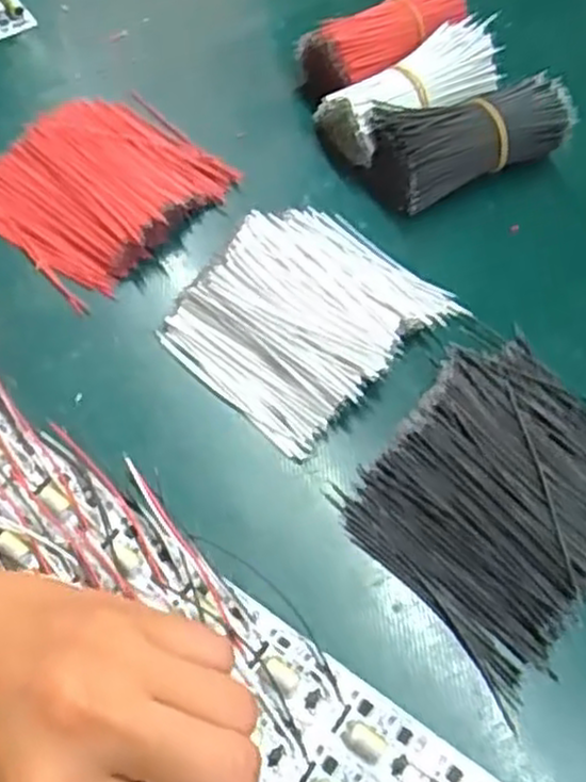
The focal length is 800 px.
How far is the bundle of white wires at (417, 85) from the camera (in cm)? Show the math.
Opposite edges: (315, 125), (495, 16)
Actual size ≈ 10.4 cm
Size in the image = √((495 − 315)² + (125 − 16)²) = 210 px
Depth = focal length × actual size / size in the image = 800 × 10.4 / 210 = 39.6 cm
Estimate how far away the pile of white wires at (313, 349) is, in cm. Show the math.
Opposite edges: (227, 244), (381, 378)
Actual size ≈ 8.8 cm
Size in the image = √((381 − 227)² + (378 − 244)²) = 204 px
Depth = focal length × actual size / size in the image = 800 × 8.8 / 204 = 34.5 cm
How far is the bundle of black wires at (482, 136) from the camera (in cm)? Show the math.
Opposite edges: (366, 168), (572, 128)
Actual size ≈ 10.0 cm
Size in the image = √((572 − 366)² + (168 − 128)²) = 210 px
Depth = focal length × actual size / size in the image = 800 × 10.0 / 210 = 38.1 cm
